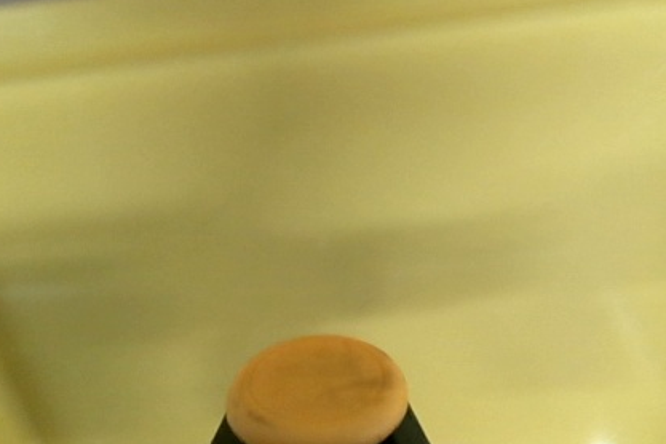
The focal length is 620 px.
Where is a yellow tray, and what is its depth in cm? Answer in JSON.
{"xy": [558, 166], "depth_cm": 20.0}
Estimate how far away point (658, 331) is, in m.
0.229
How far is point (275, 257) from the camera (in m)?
0.217
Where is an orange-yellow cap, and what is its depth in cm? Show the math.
Location: (317, 400)
Endpoints: (227, 401), (406, 401)
Apparent size = 406 - 227 = 179 px
Actual size ≈ 3.8 cm
Depth = focal length · actual size / apparent size = 620 · 3.8 / 179 = 13.2 cm
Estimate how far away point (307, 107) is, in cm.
19.3
